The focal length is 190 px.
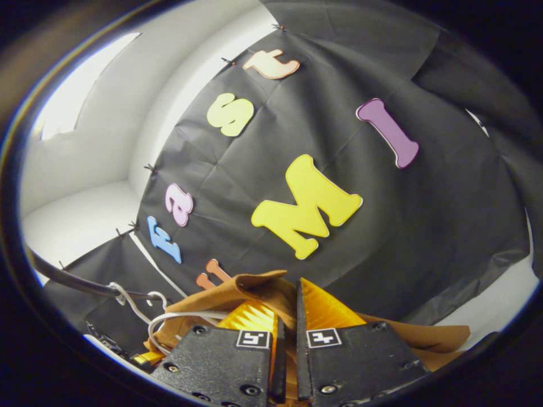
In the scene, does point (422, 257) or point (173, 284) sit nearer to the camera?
point (422, 257)

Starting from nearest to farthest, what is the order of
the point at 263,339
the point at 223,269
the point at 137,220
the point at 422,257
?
the point at 263,339
the point at 422,257
the point at 223,269
the point at 137,220

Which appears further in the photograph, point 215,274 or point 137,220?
point 137,220

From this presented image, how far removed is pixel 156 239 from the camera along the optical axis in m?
0.901

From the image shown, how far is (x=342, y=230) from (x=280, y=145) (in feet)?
1.340

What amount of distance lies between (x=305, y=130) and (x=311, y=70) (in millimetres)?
339

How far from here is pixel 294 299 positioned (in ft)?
0.353

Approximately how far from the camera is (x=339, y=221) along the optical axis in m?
0.591

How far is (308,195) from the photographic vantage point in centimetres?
61.3

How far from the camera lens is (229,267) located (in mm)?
762

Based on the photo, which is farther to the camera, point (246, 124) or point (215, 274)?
point (215, 274)

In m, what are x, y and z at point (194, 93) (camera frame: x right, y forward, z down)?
(-0.510, 0.884, -0.791)

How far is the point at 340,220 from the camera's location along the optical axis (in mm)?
589

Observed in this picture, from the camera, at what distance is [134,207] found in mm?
923

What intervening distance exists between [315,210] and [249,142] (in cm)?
39.0

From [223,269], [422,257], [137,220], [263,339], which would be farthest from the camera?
[137,220]

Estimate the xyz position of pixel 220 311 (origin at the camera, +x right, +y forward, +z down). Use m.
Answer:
(-0.042, 0.115, 0.094)

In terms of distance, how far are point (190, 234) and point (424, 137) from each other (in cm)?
111.0

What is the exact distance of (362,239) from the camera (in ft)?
1.889

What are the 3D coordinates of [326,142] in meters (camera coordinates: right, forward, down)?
(0.185, 0.574, -0.239)

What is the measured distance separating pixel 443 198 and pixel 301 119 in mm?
641

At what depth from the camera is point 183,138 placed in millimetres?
794

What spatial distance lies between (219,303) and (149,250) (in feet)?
3.656
